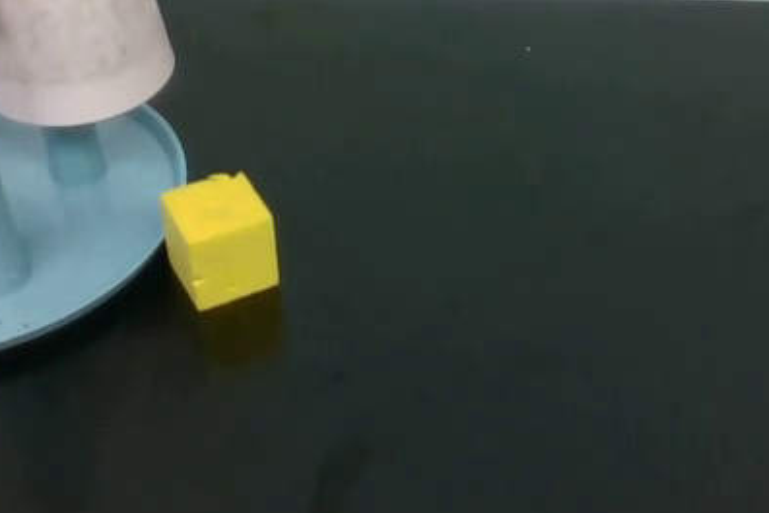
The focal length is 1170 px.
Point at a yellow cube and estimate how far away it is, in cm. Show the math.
Location: (216, 222)
Edges: (201, 182), (241, 296)
Span in the image = √((241 − 201)² + (296 − 182)²) = 121 px
True span ≈ 4.1 cm
Distance = focal length × true span ÷ span in the image = 1170 × 4.1 ÷ 121 = 39.6 cm
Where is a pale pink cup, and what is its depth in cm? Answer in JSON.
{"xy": [68, 34], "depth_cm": 37.2}
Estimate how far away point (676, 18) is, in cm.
53.5
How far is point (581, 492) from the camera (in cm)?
33.8
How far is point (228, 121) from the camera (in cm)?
47.2
